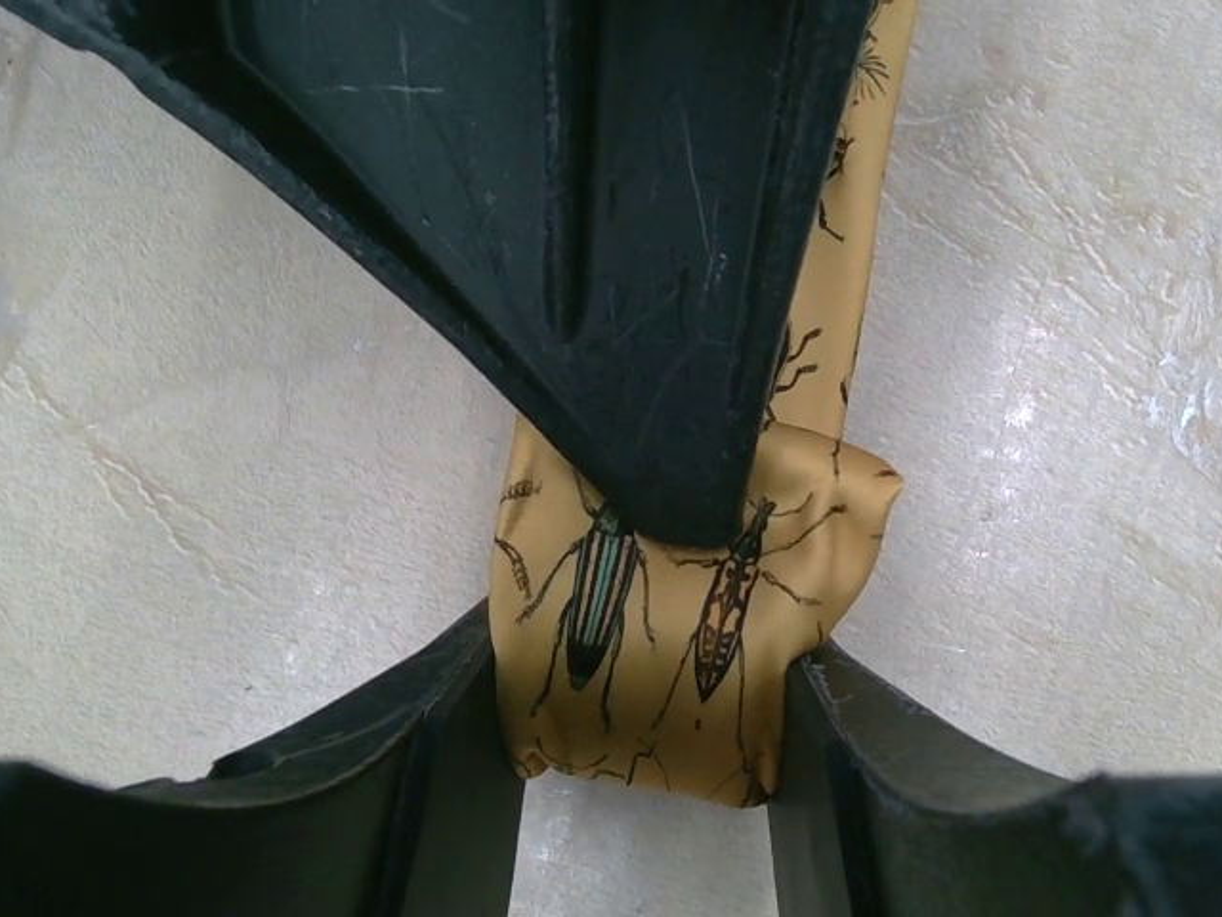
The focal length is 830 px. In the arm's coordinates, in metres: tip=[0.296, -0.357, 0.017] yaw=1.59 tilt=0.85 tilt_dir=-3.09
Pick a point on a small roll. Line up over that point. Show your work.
Small roll: pixel (673, 633)
Spot straight below the gripper: (649, 597)
Gap right in the picture ≈ 0.006 m
Gap up in the picture ≈ 0.002 m
Picture right, in the arm's axes = (cos(yaw), sin(yaw)) = (cos(1.59), sin(1.59)) = (-0.019, 1.000)
Picture up, in the arm's axes = (-sin(yaw), cos(yaw)) = (-1.000, -0.019)
Move = gap right × picture right + gap up × picture up = 0.006 × (-0.019, 1.000) + 0.002 × (-1.000, -0.019) = (-0.002, 0.006) m
New position = tip + move = (0.296, -0.357) + (-0.002, 0.006) = (0.294, -0.351) m
Length of the move = √((-0.002)² + 0.006²) = 0.006 m
Lined up before moving (within 0.02 m)? 0.006 < 0.02, so yes
